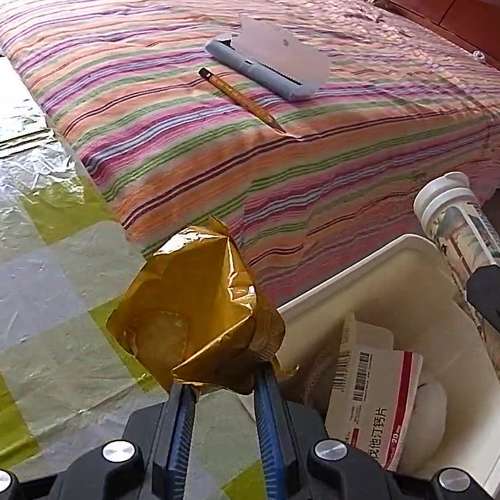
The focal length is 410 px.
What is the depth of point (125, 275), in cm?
22.9
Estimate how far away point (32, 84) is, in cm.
41.5
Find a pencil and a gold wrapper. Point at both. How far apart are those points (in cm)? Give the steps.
Pencil: at (207, 74), depth ≈ 42.0 cm
Gold wrapper: at (192, 316), depth ≈ 13.1 cm
Gap in the image plane ≈ 23.6 cm
Depth gap = 42.0 - 13.1 = 28.9 cm
Distance = √(gap in the image plane² + depth gap²) = √(23.6² + 28.9²) = 37.3 cm
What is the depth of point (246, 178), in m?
0.35
